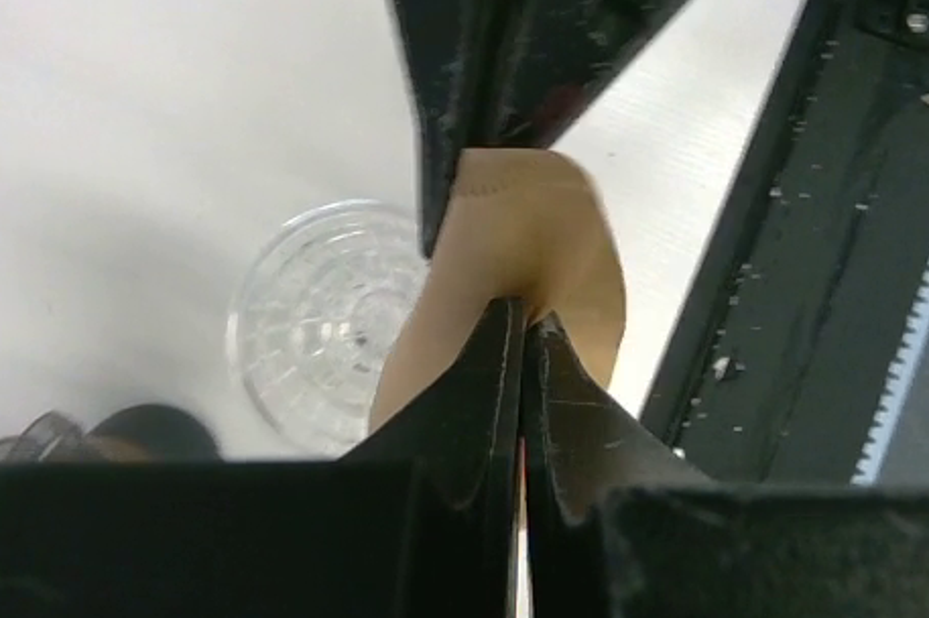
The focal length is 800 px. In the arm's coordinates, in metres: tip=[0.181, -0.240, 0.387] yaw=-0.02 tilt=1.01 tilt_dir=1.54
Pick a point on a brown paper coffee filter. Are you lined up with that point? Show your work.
Brown paper coffee filter: pixel (527, 232)
Where the gripper would land if lowered straight down: (518, 333)
Error right in the image ≈ 0.002 m
Error up in the image ≈ 0.015 m
Image right, in the arm's axes = (cos(yaw), sin(yaw)) = (cos(-0.02), sin(-0.02)) = (1.000, -0.020)
Image up, in the arm's axes = (-sin(yaw), cos(yaw)) = (0.020, 1.000)
Move = error right * image right + error up * image up = 0.002 * (1.000, -0.020) + 0.015 * (0.020, 1.000) = (0.002, 0.015) m
Goal = tip + move = (0.181, -0.240) + (0.002, 0.015) = (0.183, -0.225) m
Distance to move = sqrt(0.002^2 + 0.015^2) = 0.015 m
Lined up (within 0.02 m)? 0.015 < 0.02, so yes
